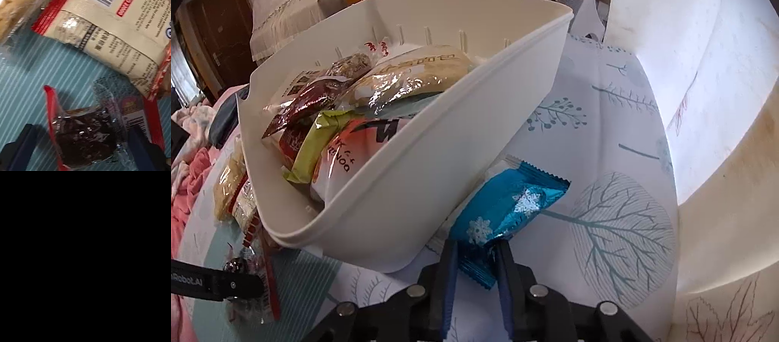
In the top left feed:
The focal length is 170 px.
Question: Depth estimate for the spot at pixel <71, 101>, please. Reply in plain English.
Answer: The camera sees the spot at pixel <71, 101> at a depth of 9.8 cm.

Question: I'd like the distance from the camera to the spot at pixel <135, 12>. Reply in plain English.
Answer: From the viewpoint of this photo, the spot at pixel <135, 12> is 8.2 cm away.

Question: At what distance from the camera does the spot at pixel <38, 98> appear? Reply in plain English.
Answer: Relative to the camera, the spot at pixel <38, 98> sits at a depth of 9.6 cm.

